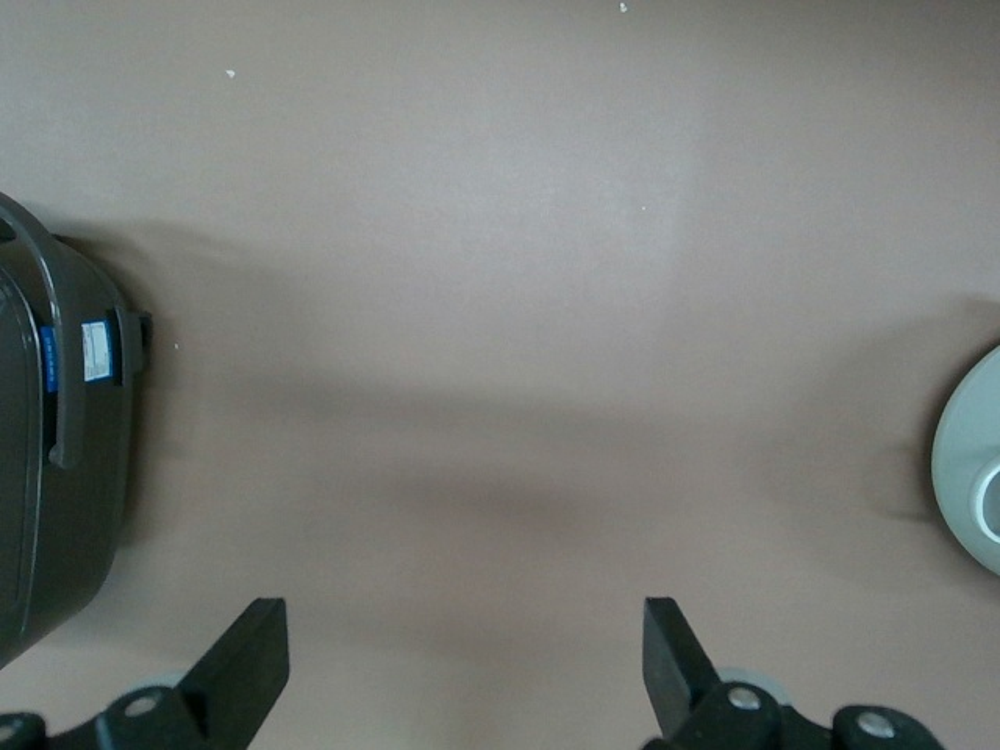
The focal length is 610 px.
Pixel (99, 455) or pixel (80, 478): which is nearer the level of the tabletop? pixel (99, 455)
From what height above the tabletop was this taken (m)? around 0.545 m
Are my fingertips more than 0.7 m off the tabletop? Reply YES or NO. NO
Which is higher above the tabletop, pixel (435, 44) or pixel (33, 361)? pixel (33, 361)
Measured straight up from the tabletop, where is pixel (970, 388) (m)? around 0.034 m
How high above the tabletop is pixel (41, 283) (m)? around 0.121 m
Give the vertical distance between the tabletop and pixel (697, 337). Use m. around 0.000 m
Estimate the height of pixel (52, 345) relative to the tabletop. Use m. around 0.132 m
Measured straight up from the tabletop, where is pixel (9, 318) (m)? around 0.143 m
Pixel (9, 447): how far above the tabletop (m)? around 0.154 m
